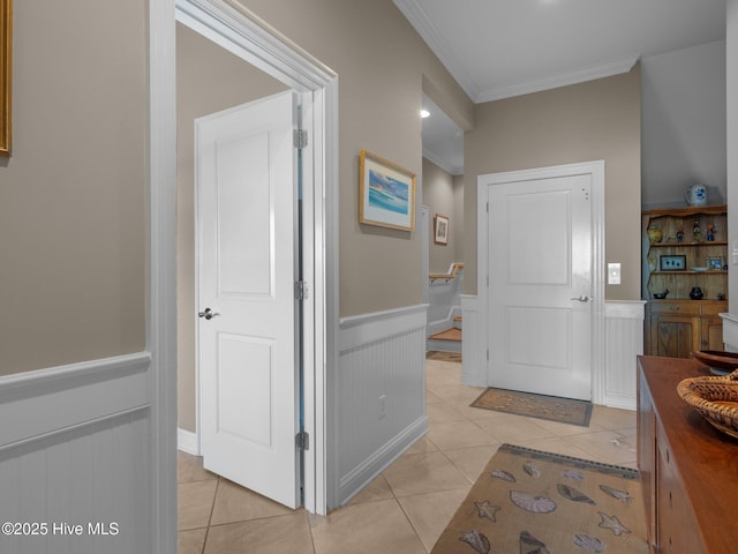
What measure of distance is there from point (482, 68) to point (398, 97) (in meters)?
1.37

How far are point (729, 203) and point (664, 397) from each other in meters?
1.51

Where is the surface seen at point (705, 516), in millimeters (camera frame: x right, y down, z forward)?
(468, 333, 565)

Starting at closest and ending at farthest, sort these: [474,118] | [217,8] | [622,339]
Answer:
[217,8], [622,339], [474,118]

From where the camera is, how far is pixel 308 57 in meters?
1.75

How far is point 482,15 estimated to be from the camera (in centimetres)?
273

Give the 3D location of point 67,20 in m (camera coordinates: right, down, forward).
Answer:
(-0.71, -0.61, 0.96)

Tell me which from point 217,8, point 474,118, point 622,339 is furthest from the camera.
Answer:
point 474,118

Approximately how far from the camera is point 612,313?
11.2 feet

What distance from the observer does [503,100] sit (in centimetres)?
384

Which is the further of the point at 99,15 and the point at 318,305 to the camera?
the point at 318,305

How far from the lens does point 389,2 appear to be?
2.43 metres

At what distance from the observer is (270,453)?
2.01m

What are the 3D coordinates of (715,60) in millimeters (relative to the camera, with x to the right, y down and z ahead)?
(2652, -1655, 3104)

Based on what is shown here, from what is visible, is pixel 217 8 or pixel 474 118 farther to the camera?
pixel 474 118

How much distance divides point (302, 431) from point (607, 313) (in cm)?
280

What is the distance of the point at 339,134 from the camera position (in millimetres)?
1983

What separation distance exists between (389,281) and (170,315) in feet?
4.72

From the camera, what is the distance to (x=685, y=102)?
3.38 meters

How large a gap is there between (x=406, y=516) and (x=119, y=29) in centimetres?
211

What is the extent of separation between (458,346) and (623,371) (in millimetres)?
2428

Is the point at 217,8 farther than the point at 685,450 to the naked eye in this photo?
Yes

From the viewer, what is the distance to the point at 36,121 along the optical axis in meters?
0.91
